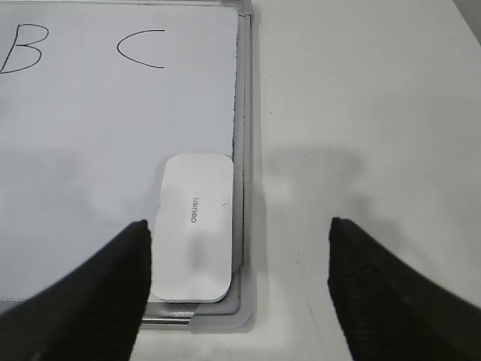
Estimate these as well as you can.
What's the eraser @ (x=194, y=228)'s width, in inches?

Approx. 2.4in

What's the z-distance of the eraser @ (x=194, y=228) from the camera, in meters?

Approx. 0.293m

